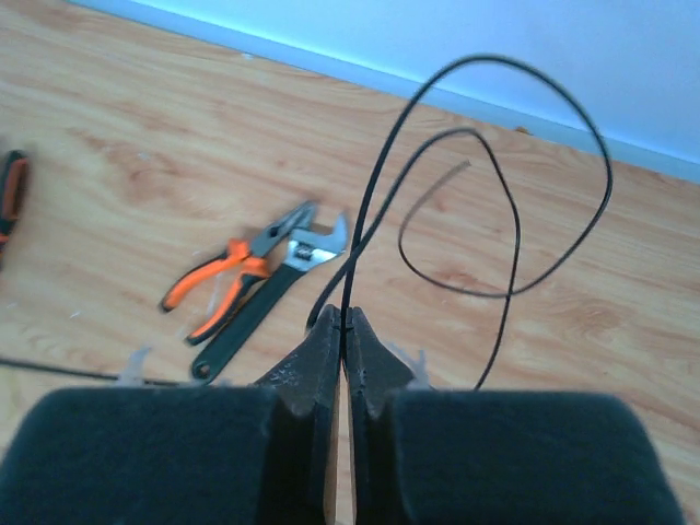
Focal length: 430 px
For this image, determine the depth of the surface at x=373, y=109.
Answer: It's about 0.40 m away.
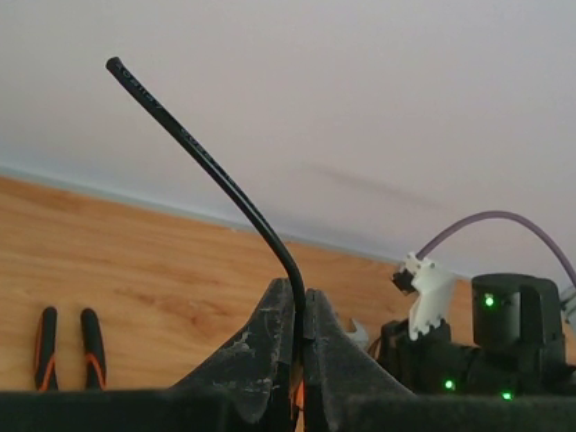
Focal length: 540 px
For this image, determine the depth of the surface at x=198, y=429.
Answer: It's about 0.03 m away.
